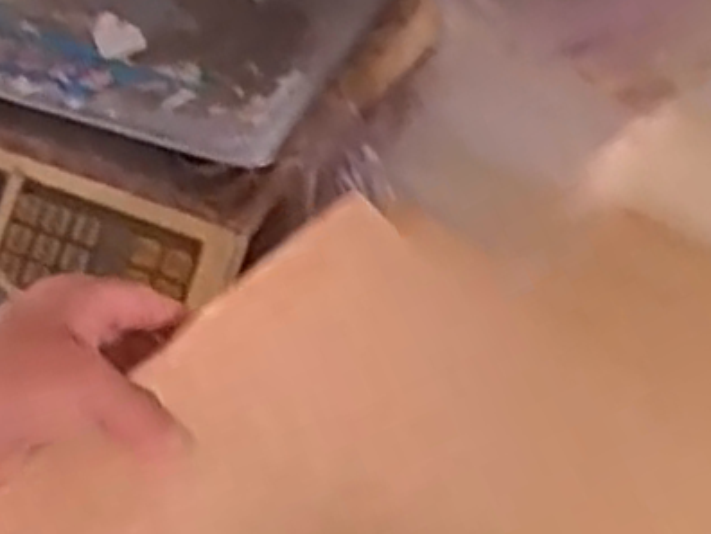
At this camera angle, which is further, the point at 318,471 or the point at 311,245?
the point at 311,245

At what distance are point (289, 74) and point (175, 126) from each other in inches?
2.66

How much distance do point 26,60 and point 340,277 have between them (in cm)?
22.7

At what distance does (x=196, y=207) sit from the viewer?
59.5 centimetres

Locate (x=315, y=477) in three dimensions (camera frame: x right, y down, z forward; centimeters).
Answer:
(-1.7, 8.2, 49.2)

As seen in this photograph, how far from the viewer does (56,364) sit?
420 mm

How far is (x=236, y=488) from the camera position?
477 mm

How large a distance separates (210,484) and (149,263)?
0.479 ft

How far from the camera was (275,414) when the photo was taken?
498 millimetres

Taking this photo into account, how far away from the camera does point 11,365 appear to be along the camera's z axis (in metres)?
0.419

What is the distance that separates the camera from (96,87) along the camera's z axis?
0.631 meters

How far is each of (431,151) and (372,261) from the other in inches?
7.59

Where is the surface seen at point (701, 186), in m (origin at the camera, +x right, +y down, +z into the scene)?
(0.183, -0.045, 0.700)

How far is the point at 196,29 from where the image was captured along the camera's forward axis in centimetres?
66.5

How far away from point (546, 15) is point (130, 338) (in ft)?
1.434

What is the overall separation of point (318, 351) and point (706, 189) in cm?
27.9

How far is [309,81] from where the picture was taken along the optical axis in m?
0.624

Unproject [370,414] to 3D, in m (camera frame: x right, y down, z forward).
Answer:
(0.005, 0.060, 0.516)

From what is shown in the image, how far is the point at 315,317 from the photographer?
0.529 m
